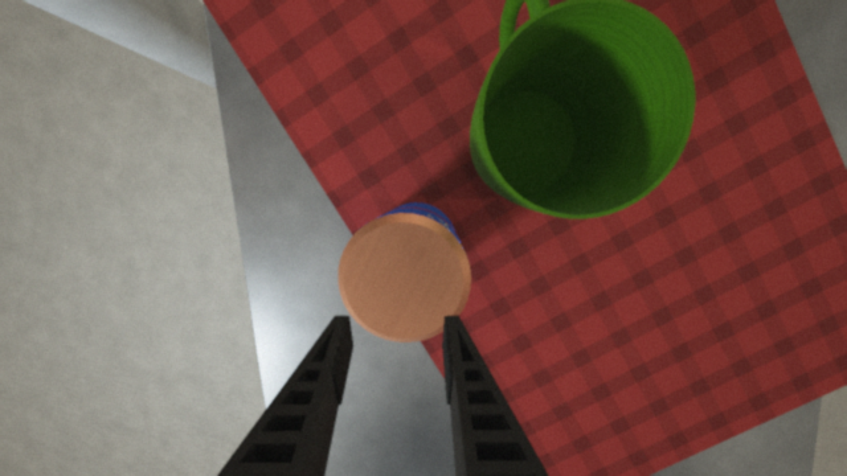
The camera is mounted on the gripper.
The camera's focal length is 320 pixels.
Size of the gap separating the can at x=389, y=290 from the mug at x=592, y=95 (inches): 1.3
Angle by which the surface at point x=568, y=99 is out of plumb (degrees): 8
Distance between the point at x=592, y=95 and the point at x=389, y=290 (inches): 7.3
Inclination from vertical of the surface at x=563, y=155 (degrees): 89
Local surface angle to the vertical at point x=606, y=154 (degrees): 5
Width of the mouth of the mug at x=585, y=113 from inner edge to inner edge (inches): 3.7
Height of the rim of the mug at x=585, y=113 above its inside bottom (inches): 4.2
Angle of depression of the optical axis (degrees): 81
